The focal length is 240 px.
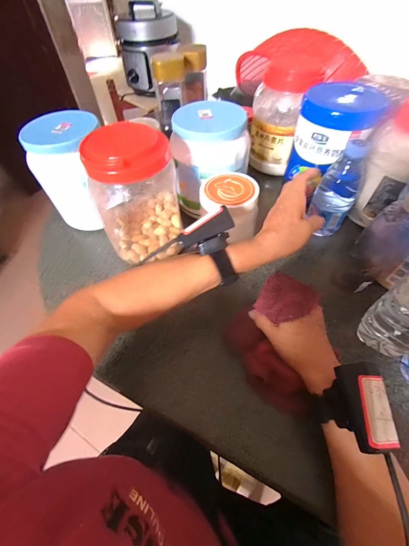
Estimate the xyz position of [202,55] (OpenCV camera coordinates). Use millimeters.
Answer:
(-5, -454, 509)

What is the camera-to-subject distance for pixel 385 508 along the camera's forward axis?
0.20 metres

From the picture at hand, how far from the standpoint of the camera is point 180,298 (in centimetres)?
29.2

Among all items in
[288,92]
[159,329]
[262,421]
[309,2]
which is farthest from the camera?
[309,2]

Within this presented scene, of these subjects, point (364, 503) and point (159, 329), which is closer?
point (364, 503)

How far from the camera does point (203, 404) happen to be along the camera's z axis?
0.31 metres

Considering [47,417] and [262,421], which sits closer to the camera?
[47,417]

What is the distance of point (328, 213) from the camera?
0.42m

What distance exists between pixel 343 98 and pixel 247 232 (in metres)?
0.27

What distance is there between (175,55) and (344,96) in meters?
0.32

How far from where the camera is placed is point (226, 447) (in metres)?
0.29

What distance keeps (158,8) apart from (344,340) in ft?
4.16

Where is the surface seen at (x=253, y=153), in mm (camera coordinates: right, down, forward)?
(115, -276, 566)

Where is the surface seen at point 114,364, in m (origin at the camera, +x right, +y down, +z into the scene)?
(-0.125, 0.127, 0.337)

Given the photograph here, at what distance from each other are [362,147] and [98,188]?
0.38 m

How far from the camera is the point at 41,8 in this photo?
132.3cm

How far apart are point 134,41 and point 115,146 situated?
0.97 m

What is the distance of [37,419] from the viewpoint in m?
0.18

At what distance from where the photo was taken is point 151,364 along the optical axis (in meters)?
0.34

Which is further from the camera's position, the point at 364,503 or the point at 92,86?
the point at 92,86

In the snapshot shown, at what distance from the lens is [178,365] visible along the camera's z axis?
0.34 meters

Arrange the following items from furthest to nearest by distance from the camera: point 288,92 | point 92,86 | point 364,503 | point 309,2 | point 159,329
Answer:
1. point 92,86
2. point 309,2
3. point 288,92
4. point 159,329
5. point 364,503

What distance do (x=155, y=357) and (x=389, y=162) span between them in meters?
0.47
